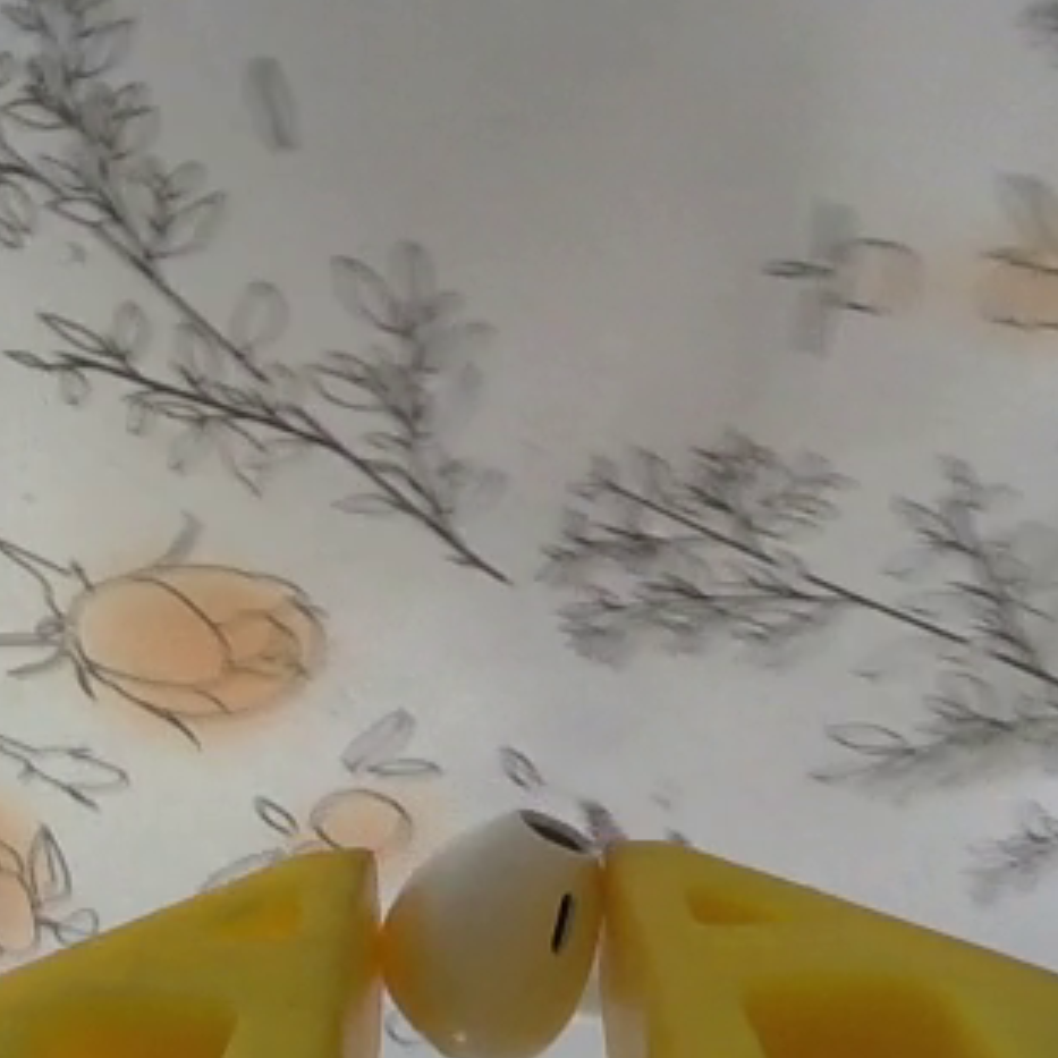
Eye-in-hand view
Tell me how far into the scene the tiny white earbud at pixel (491,930) sits, measured from the camera. Reply in plain English.
Answer:
Around 92 millimeters.
Before I do anything, I need to know how wide the tiny white earbud at pixel (491,930) is. Reply in plain English.
Answer:
About 18 millimeters.
